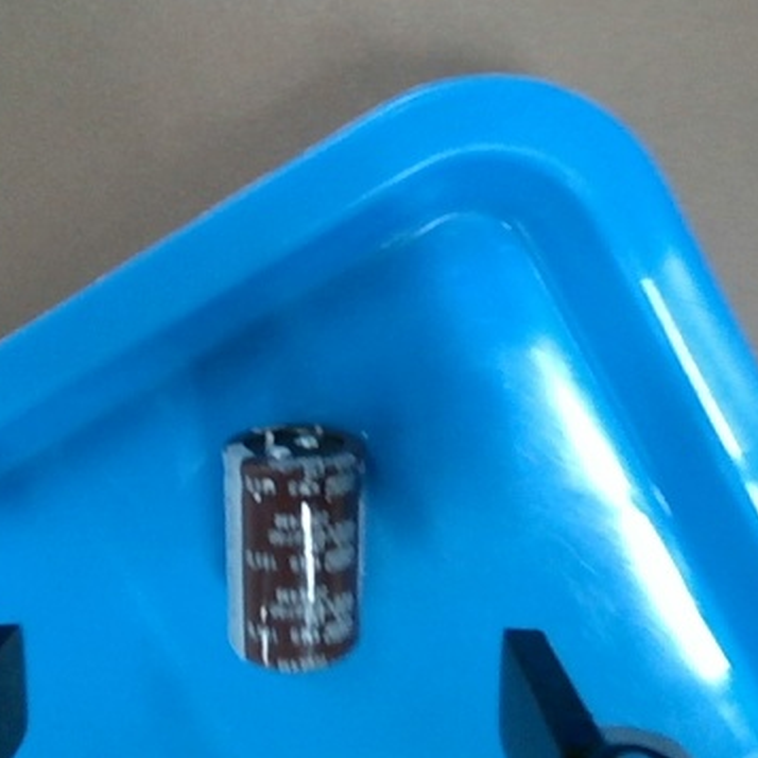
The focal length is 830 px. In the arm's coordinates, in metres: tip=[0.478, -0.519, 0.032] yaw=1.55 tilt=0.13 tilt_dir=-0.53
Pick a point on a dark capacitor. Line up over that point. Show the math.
Dark capacitor: at (300, 544)
Where the gripper would land: (267, 655)
Error right in the image ≈ 0.007 m
Error up in the image ≈ 0.025 m
Image right, in the arm's axes = (cos(yaw), sin(yaw)) = (cos(1.55), sin(1.55)) = (0.021, 1.000)
Image up, in the arm's axes = (-sin(yaw), cos(yaw)) = (-1.000, 0.021)
Move = error right × image right + error up × image up = 0.007 × (0.021, 1.000) + 0.025 × (-1.000, 0.021) = (-0.025, 0.008) m
Target = tip + move = (0.478, -0.519) + (-0.025, 0.008) = (0.453, -0.511) m
Distance to move = √((-0.025)² + 0.008²) = 0.026 m
Lined up before moving (within 0.02 m)? 0.026 ≥ 0.02, so no
